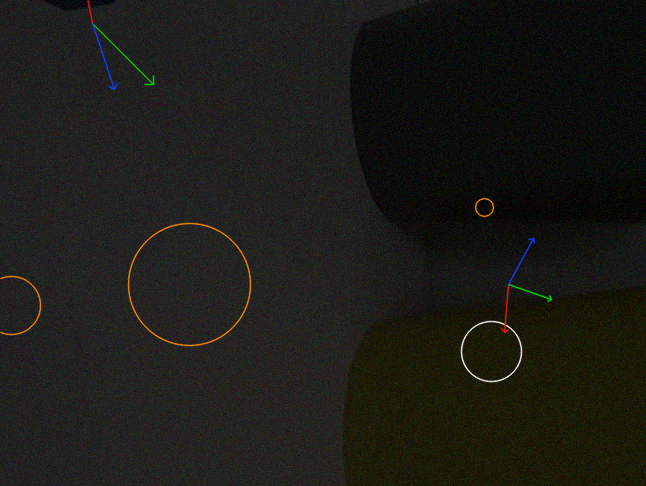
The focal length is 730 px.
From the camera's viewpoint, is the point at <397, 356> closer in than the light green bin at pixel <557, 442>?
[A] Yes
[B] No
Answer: B
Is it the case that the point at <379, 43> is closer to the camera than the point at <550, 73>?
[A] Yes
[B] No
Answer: B
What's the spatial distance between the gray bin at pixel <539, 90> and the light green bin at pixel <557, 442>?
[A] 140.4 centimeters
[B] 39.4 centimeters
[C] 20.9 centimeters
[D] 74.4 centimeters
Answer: C
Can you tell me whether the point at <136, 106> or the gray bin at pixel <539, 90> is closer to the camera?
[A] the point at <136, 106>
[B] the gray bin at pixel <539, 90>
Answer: A
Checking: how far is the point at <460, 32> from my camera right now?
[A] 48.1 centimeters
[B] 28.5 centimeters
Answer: A
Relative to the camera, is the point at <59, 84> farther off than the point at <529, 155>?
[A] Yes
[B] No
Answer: B
